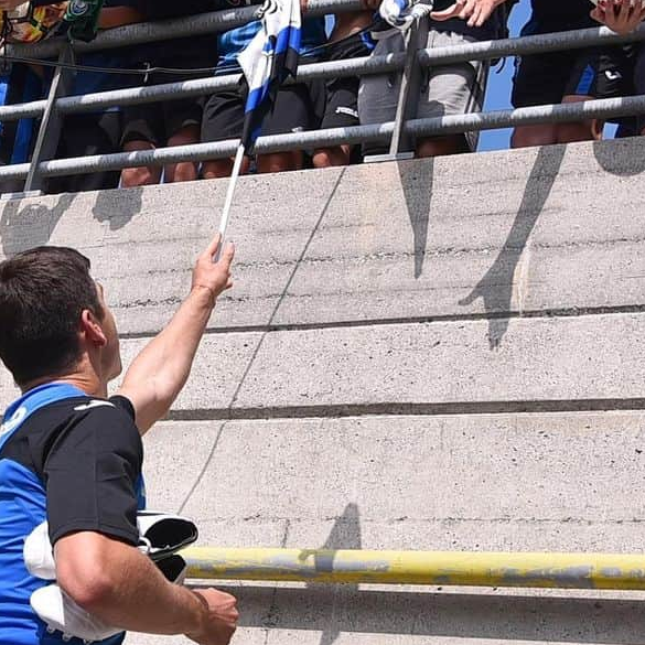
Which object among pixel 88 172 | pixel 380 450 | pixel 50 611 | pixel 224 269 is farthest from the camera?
pixel 88 172

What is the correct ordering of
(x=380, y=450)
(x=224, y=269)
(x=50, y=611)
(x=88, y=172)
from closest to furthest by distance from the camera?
(x=50, y=611), (x=224, y=269), (x=380, y=450), (x=88, y=172)

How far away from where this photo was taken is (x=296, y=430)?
584cm

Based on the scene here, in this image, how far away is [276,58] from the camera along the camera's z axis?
6172 mm

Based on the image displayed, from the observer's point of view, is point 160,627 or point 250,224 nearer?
point 160,627

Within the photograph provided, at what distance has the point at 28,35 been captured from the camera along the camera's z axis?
24.8 feet

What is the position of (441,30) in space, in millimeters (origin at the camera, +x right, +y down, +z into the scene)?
(499, -1225, 6635)

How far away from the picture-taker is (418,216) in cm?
612

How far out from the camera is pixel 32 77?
799 cm

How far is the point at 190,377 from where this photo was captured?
6197mm

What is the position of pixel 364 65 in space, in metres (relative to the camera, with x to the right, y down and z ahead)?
(0.17, -1.07, 6.60)

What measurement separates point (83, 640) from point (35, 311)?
832mm

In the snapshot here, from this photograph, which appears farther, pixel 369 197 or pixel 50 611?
pixel 369 197

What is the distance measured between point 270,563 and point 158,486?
2.75ft

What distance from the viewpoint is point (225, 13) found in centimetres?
715

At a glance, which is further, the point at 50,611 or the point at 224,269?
the point at 224,269

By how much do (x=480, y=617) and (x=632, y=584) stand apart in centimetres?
62

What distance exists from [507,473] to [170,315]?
1726mm

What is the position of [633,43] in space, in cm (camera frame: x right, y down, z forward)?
(122, -109, 619)

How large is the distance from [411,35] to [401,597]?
243 centimetres

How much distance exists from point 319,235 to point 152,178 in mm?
1426

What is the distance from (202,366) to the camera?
6.18m

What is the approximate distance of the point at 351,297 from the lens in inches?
239
